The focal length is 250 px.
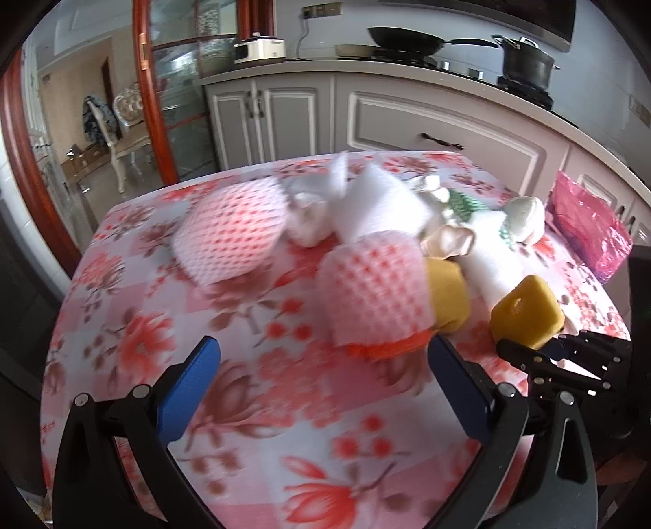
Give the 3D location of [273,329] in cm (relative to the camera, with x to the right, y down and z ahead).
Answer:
(-4.2, 5.1, 19.9)

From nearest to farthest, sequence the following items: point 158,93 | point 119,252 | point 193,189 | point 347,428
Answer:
point 347,428
point 119,252
point 193,189
point 158,93

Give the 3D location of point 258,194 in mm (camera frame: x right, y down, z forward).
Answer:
(-56, -62, 201)

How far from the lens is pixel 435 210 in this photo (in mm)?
204

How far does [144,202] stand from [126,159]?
2599 millimetres

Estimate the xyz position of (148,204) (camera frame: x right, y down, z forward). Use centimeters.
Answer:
(-31.0, -11.1, 35.4)

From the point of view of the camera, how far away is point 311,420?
14.9cm

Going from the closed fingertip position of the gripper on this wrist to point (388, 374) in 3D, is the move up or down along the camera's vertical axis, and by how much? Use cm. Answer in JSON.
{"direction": "down", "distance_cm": 4.5}

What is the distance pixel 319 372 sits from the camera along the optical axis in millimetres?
174

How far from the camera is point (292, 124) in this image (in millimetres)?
852

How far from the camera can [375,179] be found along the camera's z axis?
0.193m

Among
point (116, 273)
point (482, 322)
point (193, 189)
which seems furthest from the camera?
point (193, 189)

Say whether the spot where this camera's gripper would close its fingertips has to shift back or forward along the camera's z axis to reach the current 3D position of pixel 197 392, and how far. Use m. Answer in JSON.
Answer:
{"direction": "back", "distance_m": 0.044}

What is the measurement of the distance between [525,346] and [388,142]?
2.385ft

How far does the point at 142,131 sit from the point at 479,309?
2972mm

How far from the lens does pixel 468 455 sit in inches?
4.72

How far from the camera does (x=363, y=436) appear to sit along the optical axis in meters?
0.140

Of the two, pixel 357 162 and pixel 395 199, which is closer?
pixel 395 199

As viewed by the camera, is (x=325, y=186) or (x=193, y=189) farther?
(x=193, y=189)

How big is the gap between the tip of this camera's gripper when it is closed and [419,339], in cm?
5.6

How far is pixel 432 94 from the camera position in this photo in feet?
1.700

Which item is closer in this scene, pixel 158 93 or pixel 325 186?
pixel 325 186

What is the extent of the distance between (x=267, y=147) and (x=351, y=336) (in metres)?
1.060

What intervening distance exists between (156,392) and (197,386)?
22mm

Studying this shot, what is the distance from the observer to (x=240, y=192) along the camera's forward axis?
19.7cm

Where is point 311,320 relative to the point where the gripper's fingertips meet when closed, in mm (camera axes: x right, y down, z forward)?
(-10, 9, 75)

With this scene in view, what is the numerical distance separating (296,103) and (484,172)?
68.8 centimetres
